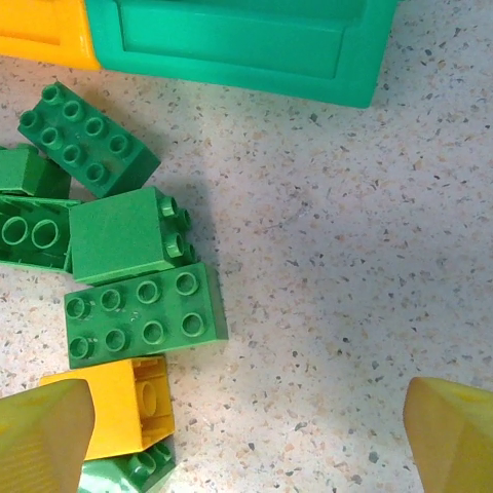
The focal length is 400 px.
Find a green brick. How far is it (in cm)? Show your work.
Pixel: (25, 230)
Edges: (22, 266), (32, 198)
Apparent span = sqrt((32 - 22)^2 + (266 - 198)^2) = 69 px
Actual span: about 3.1 cm
Depth = focal length * actual span / apparent span = 400 * 3.1 / 69 = 18.0 cm
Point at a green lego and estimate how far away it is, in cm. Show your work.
Pixel: (77, 136)
Edges: (65, 170), (108, 118)
Apparent span = sqrt((108 - 65)^2 + (170 - 118)^2) = 67 px
Actual span: about 3.1 cm
Depth = focal length * actual span / apparent span = 400 * 3.1 / 67 = 18.5 cm
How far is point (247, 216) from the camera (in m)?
0.181
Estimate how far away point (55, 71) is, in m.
0.222
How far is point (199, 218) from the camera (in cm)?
18.6
